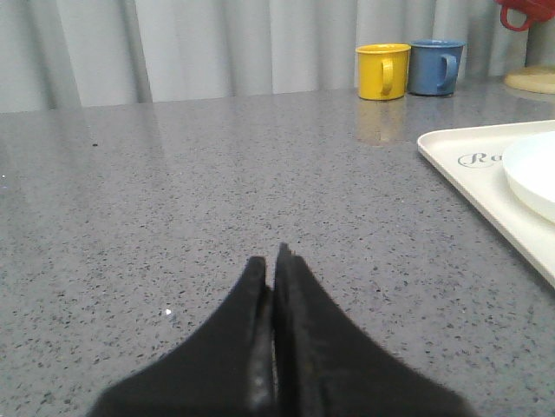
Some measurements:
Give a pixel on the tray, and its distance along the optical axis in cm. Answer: <481, 174>, 36 centimetres
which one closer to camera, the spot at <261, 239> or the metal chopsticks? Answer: I don't see the metal chopsticks anywhere in the frame.
